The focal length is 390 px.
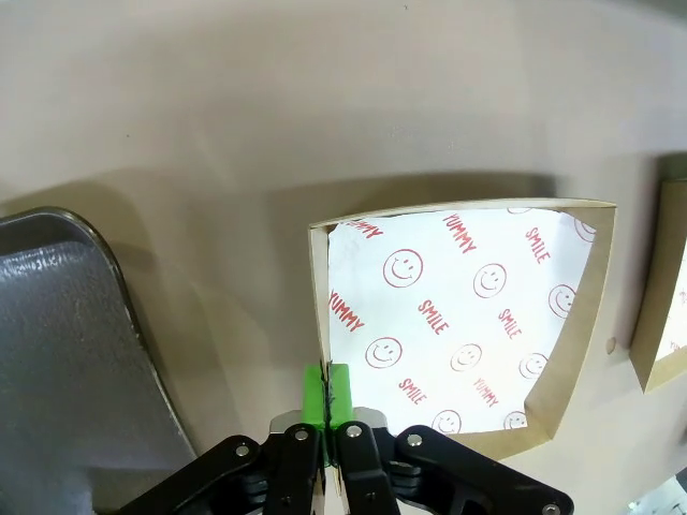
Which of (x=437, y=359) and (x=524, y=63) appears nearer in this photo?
(x=524, y=63)

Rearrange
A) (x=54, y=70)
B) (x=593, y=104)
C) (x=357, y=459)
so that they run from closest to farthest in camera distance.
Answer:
(x=357, y=459), (x=54, y=70), (x=593, y=104)

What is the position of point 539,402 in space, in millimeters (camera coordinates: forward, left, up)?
(186, -112, -76)

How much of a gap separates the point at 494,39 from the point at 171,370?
8.44 inches

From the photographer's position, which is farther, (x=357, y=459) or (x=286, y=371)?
(x=286, y=371)

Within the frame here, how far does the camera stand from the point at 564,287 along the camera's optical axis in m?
0.165

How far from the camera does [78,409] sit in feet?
0.578

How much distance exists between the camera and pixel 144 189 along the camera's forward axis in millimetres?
144

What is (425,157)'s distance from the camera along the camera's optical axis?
153 millimetres

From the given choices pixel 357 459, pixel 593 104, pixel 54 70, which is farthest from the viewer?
pixel 593 104

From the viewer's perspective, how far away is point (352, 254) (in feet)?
0.509

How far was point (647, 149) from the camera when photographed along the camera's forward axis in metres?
0.161

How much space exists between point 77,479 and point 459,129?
12.41 inches

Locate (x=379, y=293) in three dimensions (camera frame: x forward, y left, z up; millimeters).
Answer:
(162, -18, -12)

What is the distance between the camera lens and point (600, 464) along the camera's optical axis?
0.278 metres

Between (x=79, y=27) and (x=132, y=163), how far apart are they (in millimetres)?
67

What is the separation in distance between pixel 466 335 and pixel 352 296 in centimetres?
6.0

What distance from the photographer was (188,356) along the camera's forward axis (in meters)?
0.176

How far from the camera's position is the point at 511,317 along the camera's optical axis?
0.572 ft

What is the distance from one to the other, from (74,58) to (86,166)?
4.8 cm

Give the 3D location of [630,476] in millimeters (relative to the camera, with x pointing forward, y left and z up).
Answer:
(316, -350, -252)

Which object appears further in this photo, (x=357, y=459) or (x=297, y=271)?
(x=297, y=271)

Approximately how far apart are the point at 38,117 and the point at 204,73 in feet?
0.262
